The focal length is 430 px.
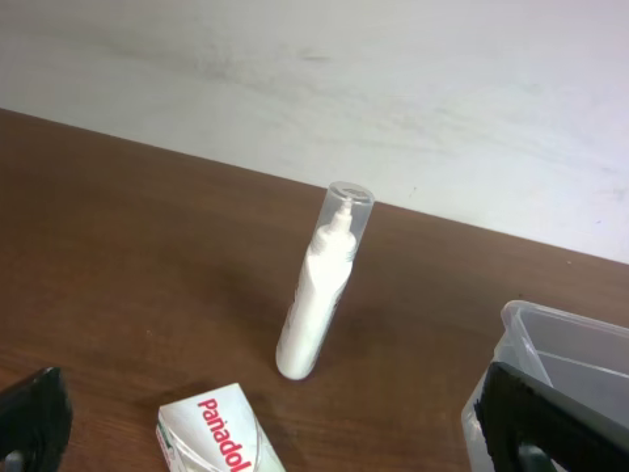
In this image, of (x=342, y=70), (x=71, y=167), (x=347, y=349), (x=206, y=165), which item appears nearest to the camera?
(x=347, y=349)

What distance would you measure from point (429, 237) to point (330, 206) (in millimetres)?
349

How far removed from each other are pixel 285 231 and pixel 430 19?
0.314m

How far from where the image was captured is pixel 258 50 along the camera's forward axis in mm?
554

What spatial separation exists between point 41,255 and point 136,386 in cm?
16.7

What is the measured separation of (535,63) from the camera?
546 mm

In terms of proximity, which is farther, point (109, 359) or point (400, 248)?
point (400, 248)

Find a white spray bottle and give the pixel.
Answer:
(320, 282)

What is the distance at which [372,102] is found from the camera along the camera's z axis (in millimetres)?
578

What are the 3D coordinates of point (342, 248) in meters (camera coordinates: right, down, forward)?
(0.016, 0.008, 0.263)

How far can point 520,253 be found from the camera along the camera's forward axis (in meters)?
0.610

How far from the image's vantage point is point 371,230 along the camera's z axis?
0.559 meters

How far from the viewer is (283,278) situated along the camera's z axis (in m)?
0.416

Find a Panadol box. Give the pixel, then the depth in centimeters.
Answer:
(219, 433), 22.7 centimeters

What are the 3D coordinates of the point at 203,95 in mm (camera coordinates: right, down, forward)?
(-155, -197, 583)

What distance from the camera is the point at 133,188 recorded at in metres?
0.495

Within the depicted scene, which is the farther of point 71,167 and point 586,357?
point 71,167

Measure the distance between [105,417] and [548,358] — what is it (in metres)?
0.288

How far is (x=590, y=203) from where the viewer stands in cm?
63.1
